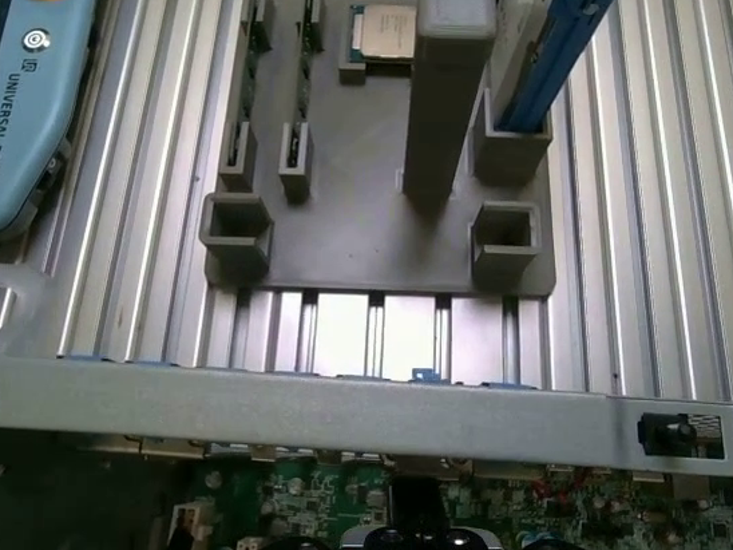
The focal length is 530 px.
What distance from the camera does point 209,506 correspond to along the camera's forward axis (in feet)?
0.824

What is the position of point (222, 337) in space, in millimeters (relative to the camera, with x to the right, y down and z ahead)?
(-83, 37, 304)

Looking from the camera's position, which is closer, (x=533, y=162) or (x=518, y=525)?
(x=518, y=525)

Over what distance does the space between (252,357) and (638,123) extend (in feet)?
0.962

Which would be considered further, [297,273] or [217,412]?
[297,273]

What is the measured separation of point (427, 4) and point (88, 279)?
9.68 inches

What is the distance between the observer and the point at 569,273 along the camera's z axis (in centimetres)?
31.6

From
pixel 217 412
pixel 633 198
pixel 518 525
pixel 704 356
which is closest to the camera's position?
pixel 217 412

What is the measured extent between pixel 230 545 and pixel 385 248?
0.180 m

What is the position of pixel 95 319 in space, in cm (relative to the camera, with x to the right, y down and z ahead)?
(-15.8, 2.6, 30.8)

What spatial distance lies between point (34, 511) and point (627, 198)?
0.342m

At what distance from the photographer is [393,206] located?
0.326 metres

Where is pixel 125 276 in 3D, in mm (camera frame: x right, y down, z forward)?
(-145, 1, 318)

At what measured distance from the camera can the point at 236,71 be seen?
33.9 centimetres

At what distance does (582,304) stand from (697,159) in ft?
0.433

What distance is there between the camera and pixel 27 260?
12.58 inches

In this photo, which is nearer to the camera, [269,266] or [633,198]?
[269,266]

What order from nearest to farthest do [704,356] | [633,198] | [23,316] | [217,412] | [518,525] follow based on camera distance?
[217,412], [23,316], [518,525], [704,356], [633,198]

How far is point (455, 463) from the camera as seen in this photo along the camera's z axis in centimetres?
15.7

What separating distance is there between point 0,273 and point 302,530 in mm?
172

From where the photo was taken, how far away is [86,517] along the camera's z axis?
18.1cm

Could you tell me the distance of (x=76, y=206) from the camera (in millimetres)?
336

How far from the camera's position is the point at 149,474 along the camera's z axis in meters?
0.229
